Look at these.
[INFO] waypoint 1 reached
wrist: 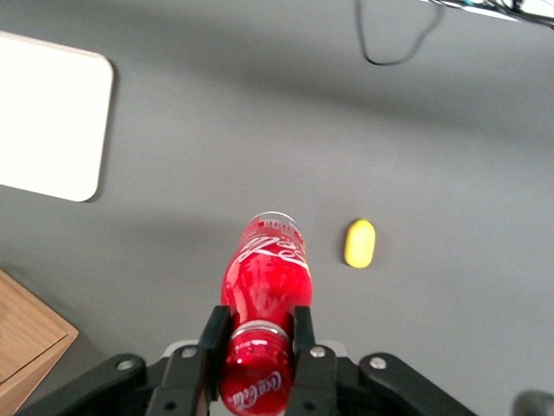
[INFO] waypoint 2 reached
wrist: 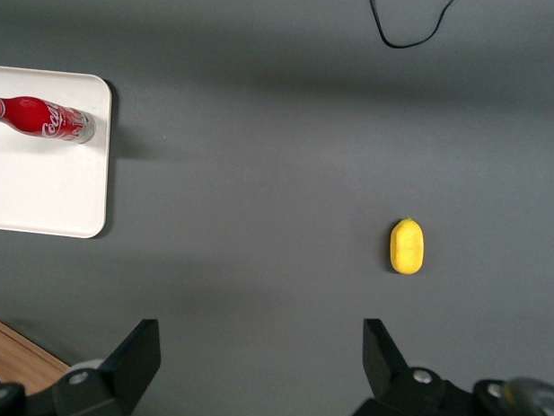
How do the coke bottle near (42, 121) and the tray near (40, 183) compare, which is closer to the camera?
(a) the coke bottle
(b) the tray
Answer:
a
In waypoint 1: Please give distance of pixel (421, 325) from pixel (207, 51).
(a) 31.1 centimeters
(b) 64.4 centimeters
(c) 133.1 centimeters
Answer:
b
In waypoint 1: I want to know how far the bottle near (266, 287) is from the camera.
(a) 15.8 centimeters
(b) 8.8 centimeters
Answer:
a
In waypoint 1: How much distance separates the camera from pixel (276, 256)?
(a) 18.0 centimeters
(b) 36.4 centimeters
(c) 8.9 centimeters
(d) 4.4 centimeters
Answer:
a
